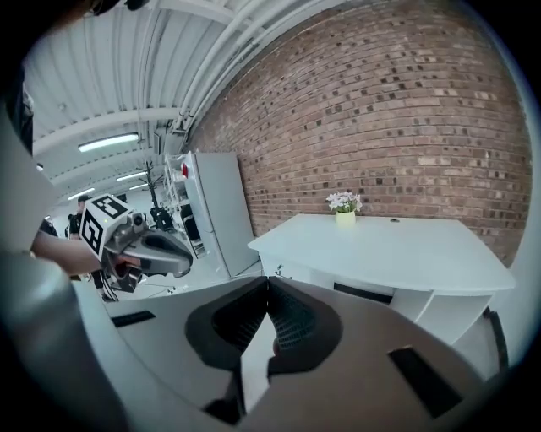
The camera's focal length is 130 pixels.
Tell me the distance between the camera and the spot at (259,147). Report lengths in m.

1.26 m

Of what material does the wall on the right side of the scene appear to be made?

Brick

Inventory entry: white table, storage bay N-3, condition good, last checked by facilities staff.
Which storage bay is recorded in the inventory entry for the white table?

N-3

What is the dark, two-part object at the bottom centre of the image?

Gripper jaws

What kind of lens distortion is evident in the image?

Wide-angle fisheye distortion

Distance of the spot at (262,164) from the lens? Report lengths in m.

1.31 m

